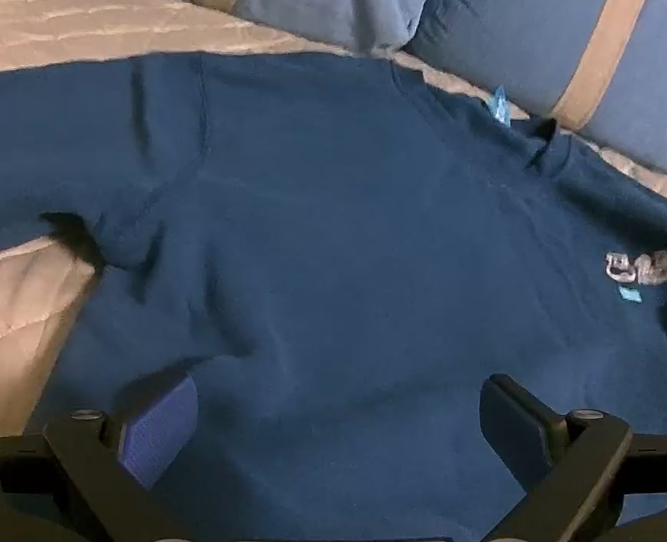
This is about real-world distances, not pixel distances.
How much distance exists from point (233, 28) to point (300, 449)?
0.407m

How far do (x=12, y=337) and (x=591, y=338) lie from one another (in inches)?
12.44

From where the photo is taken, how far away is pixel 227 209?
0.293 metres

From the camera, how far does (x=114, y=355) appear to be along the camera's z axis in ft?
0.704

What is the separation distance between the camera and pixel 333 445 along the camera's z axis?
0.697 feet

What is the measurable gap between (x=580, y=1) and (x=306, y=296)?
444 mm

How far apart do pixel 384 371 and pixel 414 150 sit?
0.203m

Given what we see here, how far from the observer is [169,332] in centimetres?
23.3

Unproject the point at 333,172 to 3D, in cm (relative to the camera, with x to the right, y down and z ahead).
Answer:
(0.0, -6.0, 35.1)

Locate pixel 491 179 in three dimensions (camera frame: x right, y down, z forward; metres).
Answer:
(0.120, -0.069, 0.425)

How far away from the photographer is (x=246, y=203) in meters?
0.303

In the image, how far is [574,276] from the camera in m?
0.375

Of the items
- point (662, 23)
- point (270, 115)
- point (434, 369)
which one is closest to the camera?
point (434, 369)

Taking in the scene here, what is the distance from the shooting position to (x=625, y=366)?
324 mm

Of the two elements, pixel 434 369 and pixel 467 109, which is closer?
pixel 434 369

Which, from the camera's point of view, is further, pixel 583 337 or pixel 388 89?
pixel 388 89

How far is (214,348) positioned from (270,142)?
0.530ft

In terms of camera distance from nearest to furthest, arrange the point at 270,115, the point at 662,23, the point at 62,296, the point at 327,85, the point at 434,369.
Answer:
the point at 62,296, the point at 434,369, the point at 270,115, the point at 327,85, the point at 662,23

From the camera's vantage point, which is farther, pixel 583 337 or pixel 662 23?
pixel 662 23

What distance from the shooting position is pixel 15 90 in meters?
0.315

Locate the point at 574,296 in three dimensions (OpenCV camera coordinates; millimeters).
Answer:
(159, 18, 358)

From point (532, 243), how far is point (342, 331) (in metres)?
0.185

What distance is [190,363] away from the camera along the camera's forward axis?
0.730ft
